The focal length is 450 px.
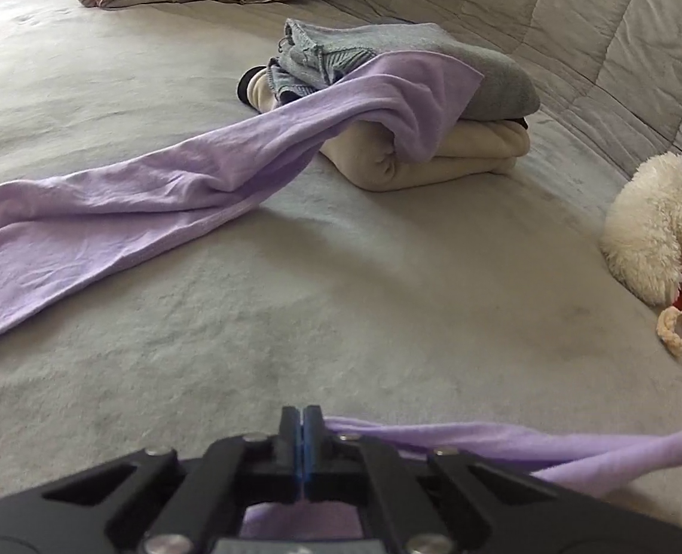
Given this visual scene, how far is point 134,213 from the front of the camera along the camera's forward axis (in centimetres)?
23.4

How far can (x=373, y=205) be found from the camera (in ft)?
0.99

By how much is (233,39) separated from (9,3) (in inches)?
28.31

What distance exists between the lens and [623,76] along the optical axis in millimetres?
483

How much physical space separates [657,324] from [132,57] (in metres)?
0.57

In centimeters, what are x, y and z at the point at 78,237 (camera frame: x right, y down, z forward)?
(-14.1, -2.4, 21.2)

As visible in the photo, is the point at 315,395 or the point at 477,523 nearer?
the point at 477,523

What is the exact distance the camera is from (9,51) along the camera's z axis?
0.42 metres

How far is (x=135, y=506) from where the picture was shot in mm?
65

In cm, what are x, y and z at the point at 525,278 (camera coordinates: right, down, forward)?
(12.4, 0.0, 28.3)

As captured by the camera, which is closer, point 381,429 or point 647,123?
point 381,429

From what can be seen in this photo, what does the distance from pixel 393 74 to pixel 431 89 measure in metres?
0.03

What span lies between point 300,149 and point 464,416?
16.7 cm

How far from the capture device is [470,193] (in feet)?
1.15

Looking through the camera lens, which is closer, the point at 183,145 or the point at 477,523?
the point at 477,523

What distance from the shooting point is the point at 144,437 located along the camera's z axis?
14.6cm

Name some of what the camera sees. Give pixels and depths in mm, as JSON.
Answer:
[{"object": "grey bed", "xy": [364, 272], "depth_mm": 247}]

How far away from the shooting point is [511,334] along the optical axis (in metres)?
0.24
